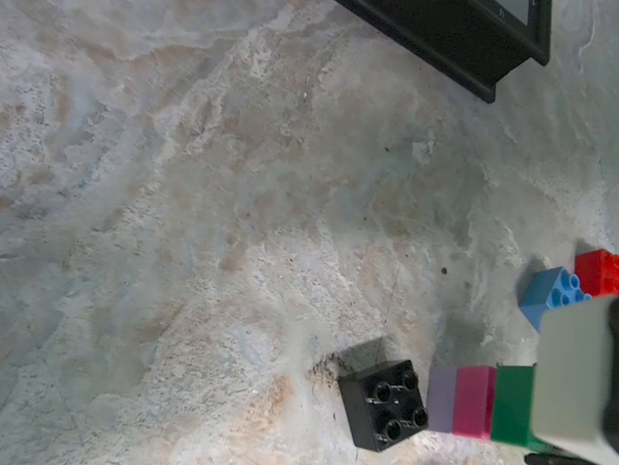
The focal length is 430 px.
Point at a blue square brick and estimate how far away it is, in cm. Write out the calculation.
Position in the image: (554, 292)
Edges: (522, 311), (577, 277)
Span in the image = sqrt((577 - 522)^2 + (311 - 277)^2) = 65 px
Real span: about 3.9 cm
Distance from the camera = focal length * real span / span in the image = 430 * 3.9 / 65 = 25.8 cm
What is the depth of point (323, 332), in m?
0.21
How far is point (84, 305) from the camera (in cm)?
16.5
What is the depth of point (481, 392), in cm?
19.7
